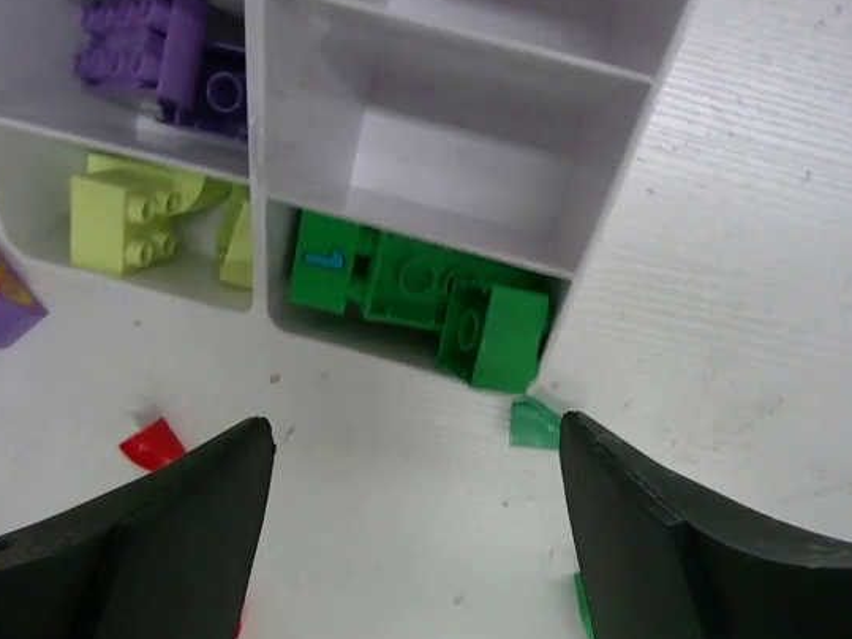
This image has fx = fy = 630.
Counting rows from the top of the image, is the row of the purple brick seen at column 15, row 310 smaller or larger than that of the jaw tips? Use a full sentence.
The row number is smaller for the purple brick seen at column 15, row 310.
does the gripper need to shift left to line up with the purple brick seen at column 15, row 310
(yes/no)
Yes
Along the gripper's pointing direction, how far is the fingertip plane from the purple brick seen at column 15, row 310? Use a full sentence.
Moving straight along its axis, the tool tip reaches the level of the purple brick seen at column 15, row 310 after 4.5 inches.
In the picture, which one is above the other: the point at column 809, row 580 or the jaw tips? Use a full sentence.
The jaw tips appear above the point at column 809, row 580 in the picture.
